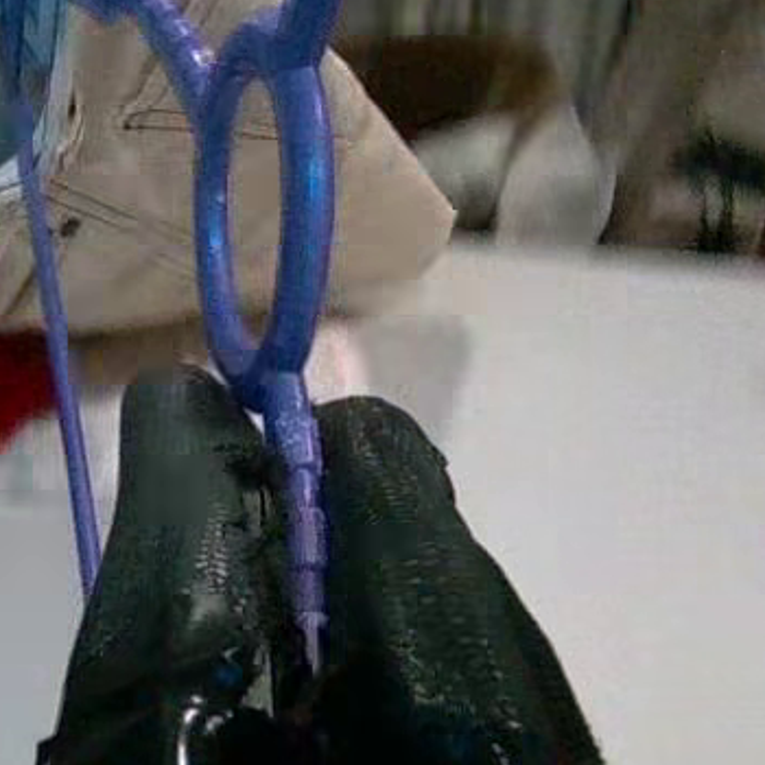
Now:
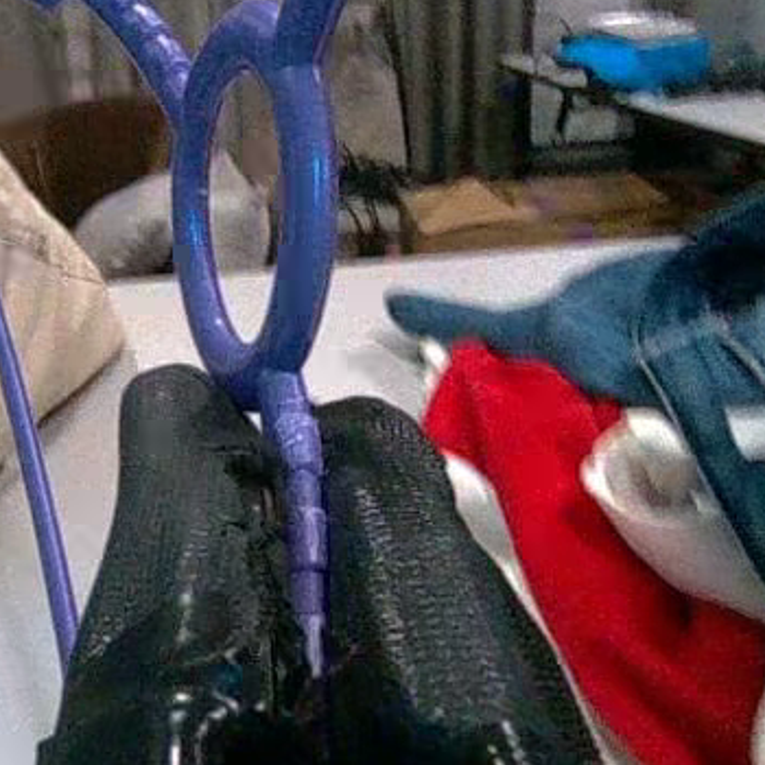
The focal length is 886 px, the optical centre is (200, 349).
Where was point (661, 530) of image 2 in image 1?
out of view
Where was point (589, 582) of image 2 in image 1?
out of view
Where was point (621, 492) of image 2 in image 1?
out of view
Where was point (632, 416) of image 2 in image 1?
out of view
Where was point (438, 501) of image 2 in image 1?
on the gripper
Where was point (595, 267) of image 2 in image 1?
out of view
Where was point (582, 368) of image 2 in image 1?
out of view
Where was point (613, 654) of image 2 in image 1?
out of view
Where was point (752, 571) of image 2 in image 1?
out of view
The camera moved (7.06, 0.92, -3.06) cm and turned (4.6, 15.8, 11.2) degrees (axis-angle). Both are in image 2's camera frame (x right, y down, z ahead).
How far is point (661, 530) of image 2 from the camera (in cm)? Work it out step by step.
Same point in image 1: out of view, so can't triangulate
Estimated depth: about 26.9 cm
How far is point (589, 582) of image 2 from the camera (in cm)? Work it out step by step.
Same point in image 1: out of view, so can't triangulate
Estimated depth: about 28.4 cm
